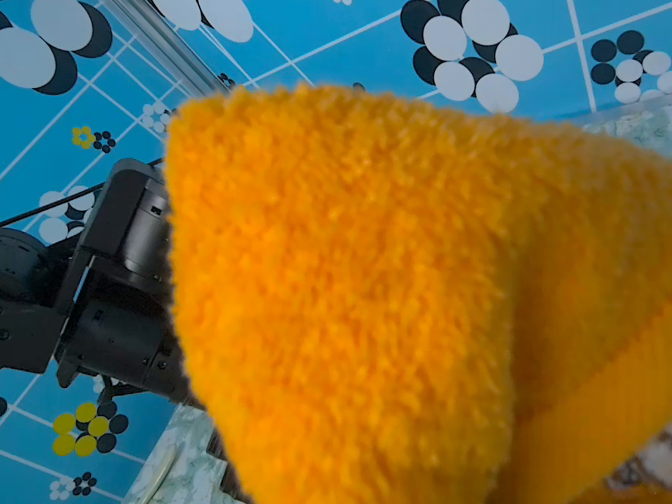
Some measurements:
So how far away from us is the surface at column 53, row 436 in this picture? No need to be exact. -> Roughly 0.69 m.
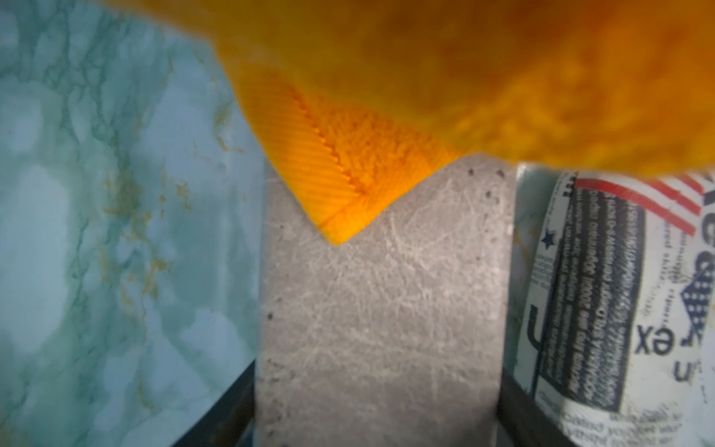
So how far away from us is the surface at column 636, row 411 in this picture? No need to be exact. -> Roughly 0.09 m.
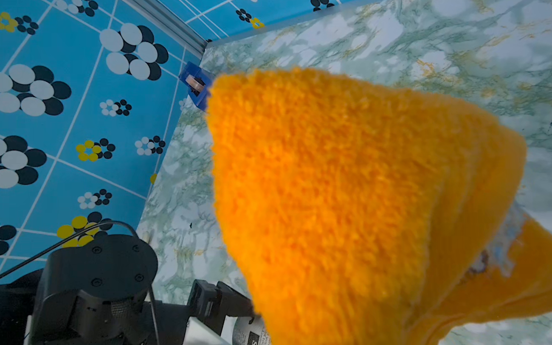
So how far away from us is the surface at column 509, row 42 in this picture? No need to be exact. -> Roughly 0.30 m.
